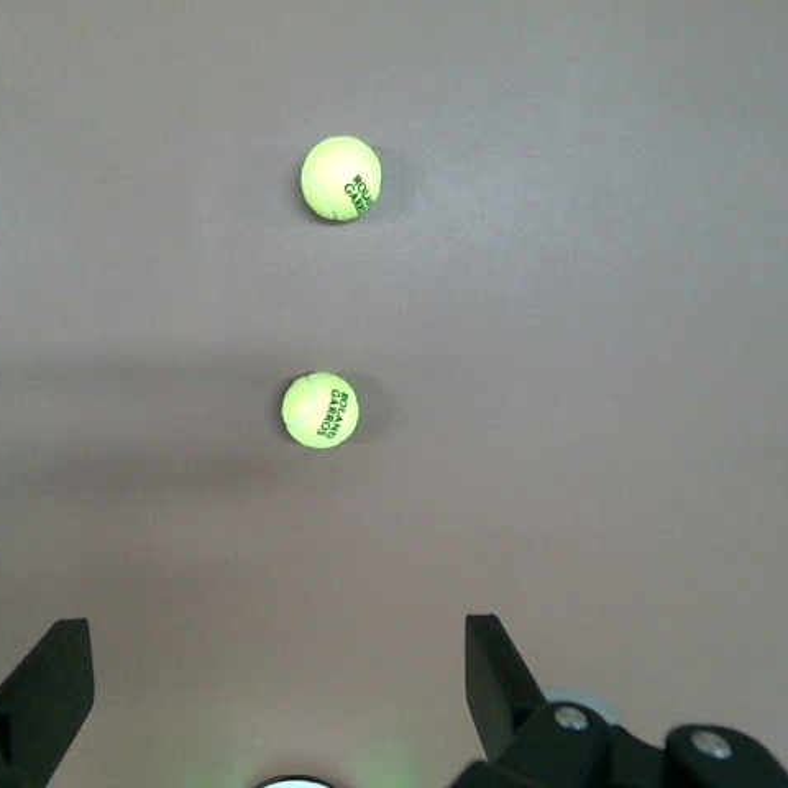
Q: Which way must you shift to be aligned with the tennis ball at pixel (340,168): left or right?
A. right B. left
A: A
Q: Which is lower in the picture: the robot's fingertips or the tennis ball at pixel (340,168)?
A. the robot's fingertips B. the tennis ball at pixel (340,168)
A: A
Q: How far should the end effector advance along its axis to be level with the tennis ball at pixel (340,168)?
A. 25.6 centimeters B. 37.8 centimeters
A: B
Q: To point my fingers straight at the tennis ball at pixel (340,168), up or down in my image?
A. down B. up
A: B
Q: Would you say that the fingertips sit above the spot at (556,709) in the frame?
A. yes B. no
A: A
